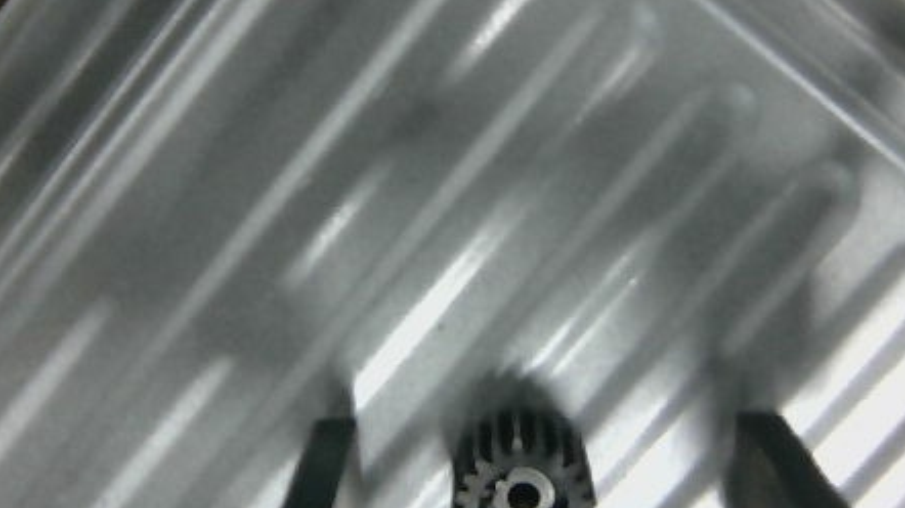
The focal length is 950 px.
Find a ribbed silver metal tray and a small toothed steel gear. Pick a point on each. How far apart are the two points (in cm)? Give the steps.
Ribbed silver metal tray: pixel (445, 58), depth ≈ 14.1 cm
Small toothed steel gear: pixel (523, 488), depth ≈ 14.0 cm
Gap in the image plane ≈ 6.4 cm
Depth gap = 14.1 - 14.0 = 0.1 cm
Total distance = √(gap in the image plane² + depth gap²) = √(6.4² + 0.1²) = 6.4 cm
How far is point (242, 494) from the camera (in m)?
0.151
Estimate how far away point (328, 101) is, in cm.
14.2
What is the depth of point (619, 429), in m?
0.148
